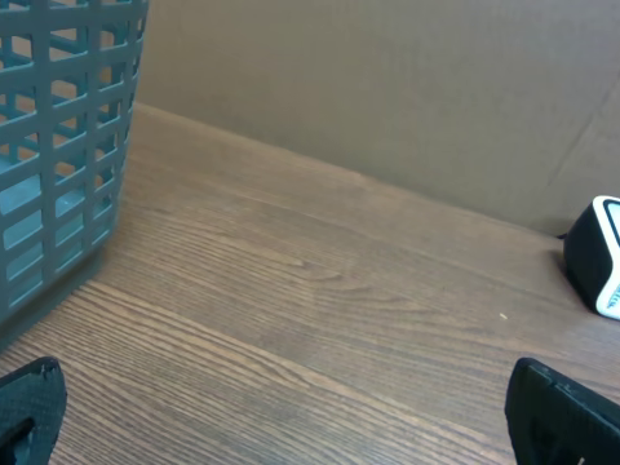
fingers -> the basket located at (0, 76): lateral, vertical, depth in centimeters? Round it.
I'd say 11 cm left, 5 cm up and 11 cm forward.

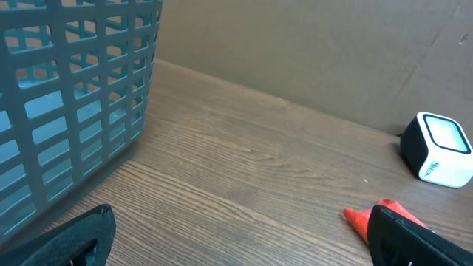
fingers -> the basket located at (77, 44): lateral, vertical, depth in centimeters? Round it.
I'd say 12 cm left, 5 cm up and 11 cm forward.

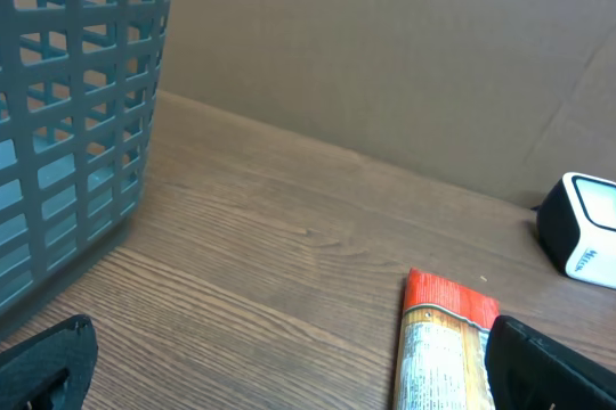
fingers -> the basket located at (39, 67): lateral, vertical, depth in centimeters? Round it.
I'd say 11 cm left, 5 cm up and 11 cm forward.

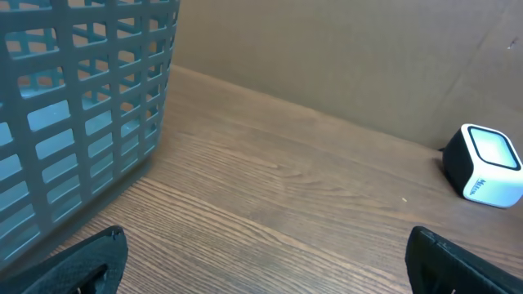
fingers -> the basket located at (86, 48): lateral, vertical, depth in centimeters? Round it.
I'd say 12 cm left, 5 cm up and 11 cm forward.

